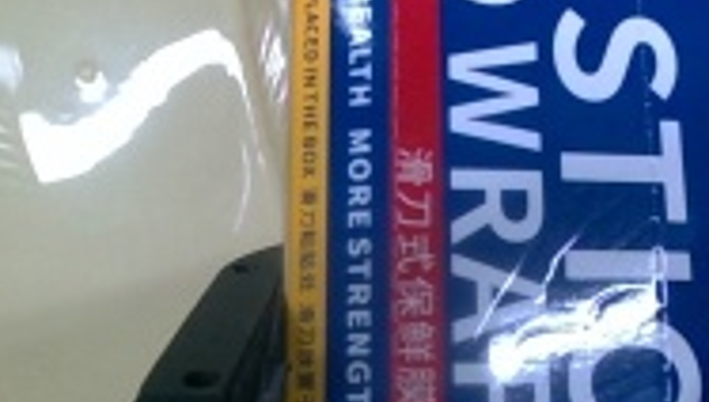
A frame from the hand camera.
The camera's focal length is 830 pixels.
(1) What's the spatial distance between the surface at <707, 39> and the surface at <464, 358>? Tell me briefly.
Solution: Roughly 4.8 centimetres.
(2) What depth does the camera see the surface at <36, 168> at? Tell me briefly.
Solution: Roughly 35.0 centimetres.
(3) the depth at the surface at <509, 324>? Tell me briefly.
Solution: Close to 8.5 centimetres.
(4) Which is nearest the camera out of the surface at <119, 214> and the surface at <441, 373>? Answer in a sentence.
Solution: Pretty sure it's the surface at <441, 373>.
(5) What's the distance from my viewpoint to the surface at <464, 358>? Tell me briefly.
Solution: Looks like 8.4 centimetres.
